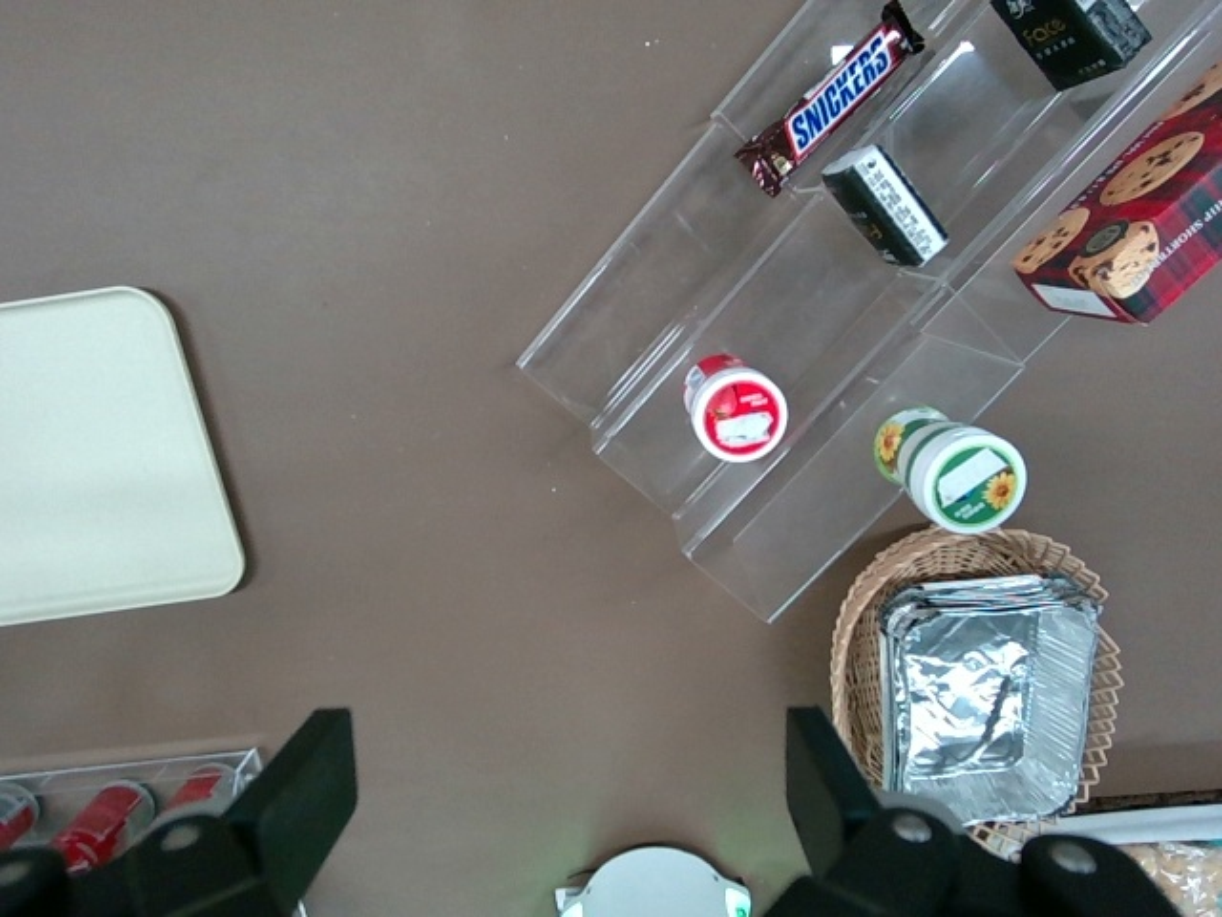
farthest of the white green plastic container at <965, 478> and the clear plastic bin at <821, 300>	clear plastic bin
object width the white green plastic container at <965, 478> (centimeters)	4.9
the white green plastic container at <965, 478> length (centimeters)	8.4
